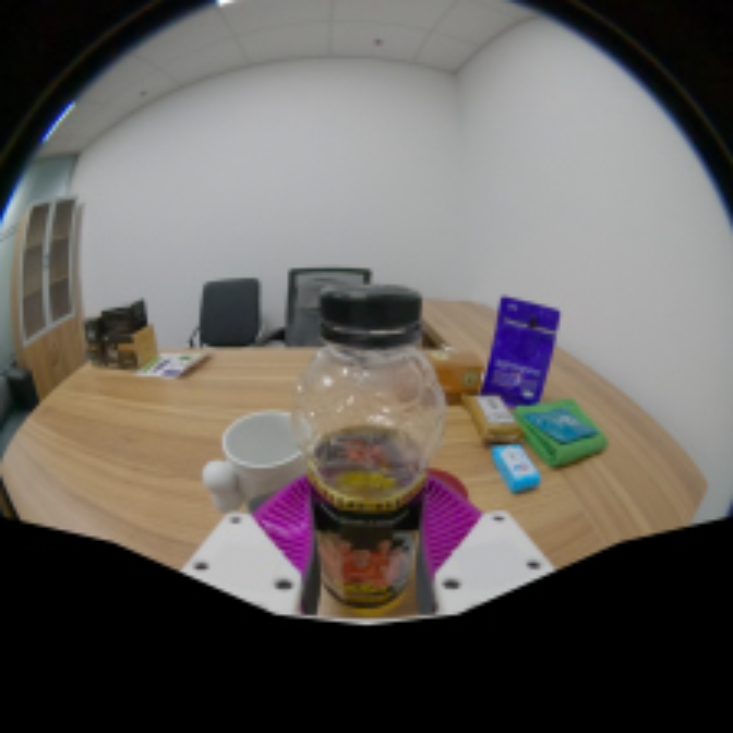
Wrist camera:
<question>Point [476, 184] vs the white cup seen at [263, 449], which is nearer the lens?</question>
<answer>The white cup seen at [263, 449], by the look of it.</answer>
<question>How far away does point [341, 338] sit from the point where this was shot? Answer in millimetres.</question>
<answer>It's about 90 millimetres away.</answer>
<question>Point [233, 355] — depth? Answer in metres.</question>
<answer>Approximately 0.667 metres.</answer>
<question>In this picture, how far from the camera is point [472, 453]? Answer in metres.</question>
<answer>Estimated at 0.376 metres.</answer>
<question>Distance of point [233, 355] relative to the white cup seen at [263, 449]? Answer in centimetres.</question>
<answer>roughly 45.3 centimetres</answer>
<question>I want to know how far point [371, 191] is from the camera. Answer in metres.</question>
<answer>I'd estimate 1.485 metres.</answer>
